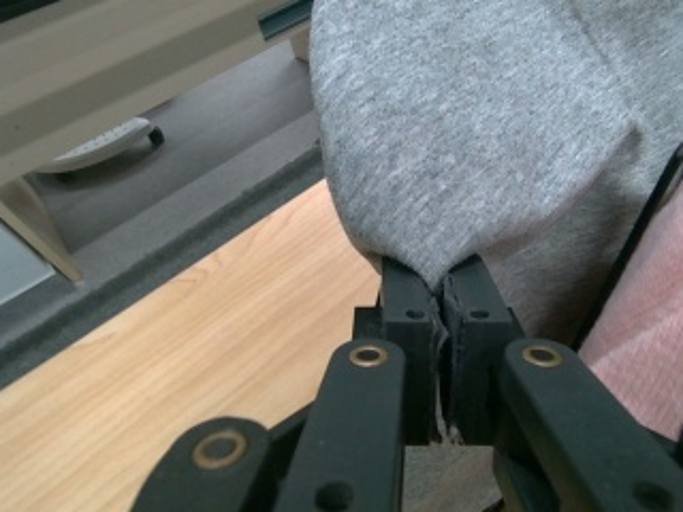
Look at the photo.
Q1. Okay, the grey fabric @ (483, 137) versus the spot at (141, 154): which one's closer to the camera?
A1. Closer: the grey fabric @ (483, 137)

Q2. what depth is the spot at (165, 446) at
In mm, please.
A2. I'd say 294 millimetres.

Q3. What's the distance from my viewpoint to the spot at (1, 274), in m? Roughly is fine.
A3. Approximately 1.19 metres.

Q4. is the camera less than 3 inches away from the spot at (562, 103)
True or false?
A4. False.

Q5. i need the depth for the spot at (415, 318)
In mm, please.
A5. About 84 millimetres.

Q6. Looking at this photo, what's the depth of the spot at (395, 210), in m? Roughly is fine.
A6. Around 0.10 metres.

